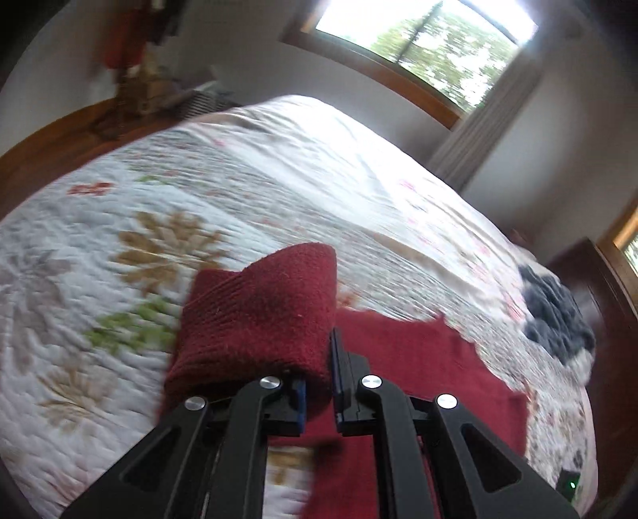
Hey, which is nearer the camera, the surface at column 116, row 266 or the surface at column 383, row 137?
the surface at column 116, row 266
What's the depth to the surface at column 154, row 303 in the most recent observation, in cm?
roughly 19.5 cm
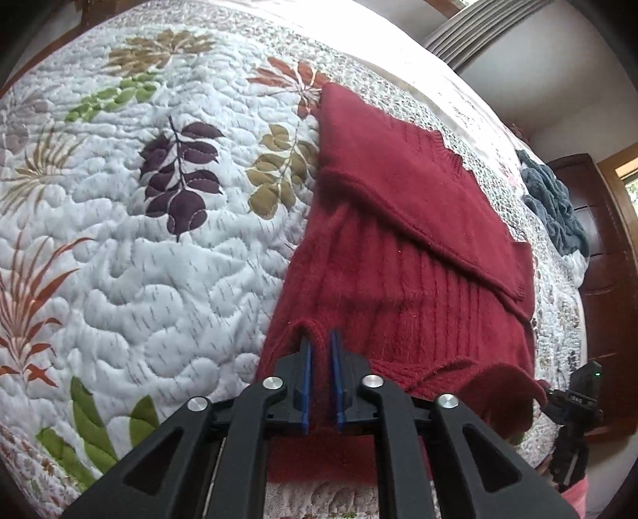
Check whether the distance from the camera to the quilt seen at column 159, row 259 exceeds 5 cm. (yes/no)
yes
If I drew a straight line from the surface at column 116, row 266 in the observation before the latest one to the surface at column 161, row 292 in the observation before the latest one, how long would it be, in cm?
roughly 6.5 cm
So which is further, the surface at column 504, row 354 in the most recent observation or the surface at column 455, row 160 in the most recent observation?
the surface at column 455, row 160 in the most recent observation
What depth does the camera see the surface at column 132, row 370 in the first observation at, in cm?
roughly 14.8 cm
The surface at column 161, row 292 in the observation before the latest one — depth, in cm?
roughly 20.6 cm
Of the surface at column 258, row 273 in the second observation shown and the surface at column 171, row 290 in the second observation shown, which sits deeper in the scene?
the surface at column 258, row 273 in the second observation shown
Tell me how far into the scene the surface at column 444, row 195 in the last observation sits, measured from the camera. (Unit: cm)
roughly 25.3 cm
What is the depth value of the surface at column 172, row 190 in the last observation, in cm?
roughly 11.1 cm
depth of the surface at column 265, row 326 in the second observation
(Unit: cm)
roughly 13.2 cm
